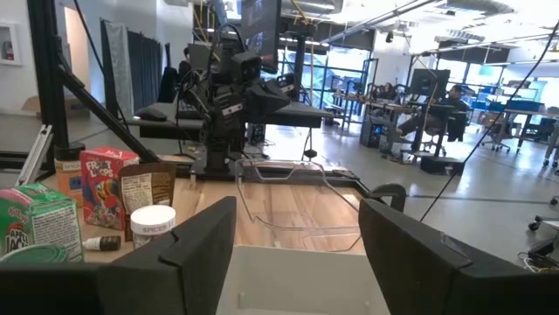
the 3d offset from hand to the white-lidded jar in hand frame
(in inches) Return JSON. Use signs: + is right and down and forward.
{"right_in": -5.5, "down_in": 4.1, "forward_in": 6.0}
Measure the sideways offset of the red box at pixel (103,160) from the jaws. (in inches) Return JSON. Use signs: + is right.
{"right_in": -10.8}
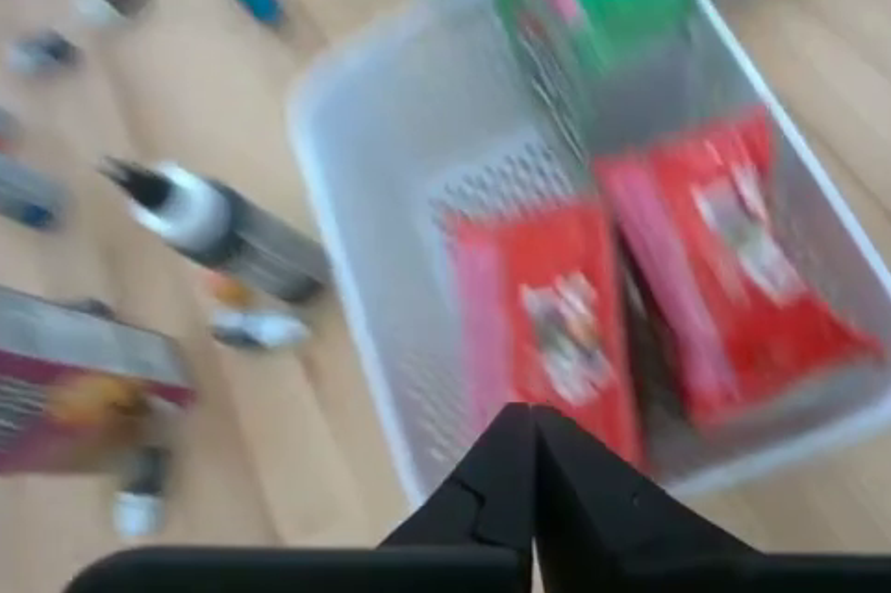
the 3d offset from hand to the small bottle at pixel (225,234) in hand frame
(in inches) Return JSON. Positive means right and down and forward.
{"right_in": -4.5, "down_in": -0.2, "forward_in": 5.6}
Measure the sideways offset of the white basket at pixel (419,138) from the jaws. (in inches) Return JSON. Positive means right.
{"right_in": -1.6}
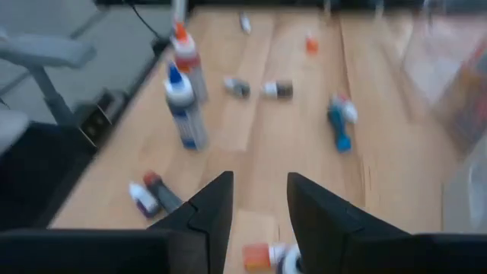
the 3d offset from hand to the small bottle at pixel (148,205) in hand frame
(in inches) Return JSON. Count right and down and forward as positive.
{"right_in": -4.3, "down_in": 4.0, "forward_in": 4.8}
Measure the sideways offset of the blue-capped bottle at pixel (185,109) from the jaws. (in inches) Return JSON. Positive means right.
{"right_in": -2.9}
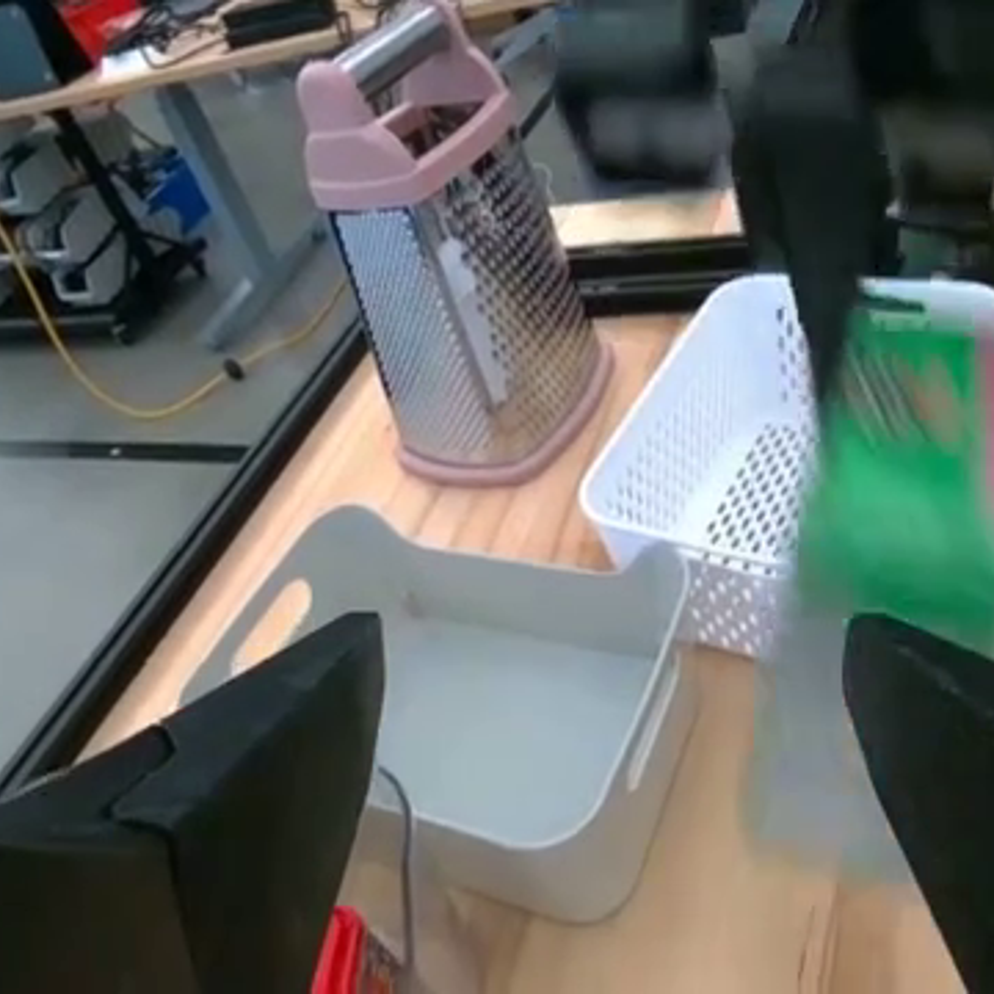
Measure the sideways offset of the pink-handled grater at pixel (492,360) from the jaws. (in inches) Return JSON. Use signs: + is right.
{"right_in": -1.5}
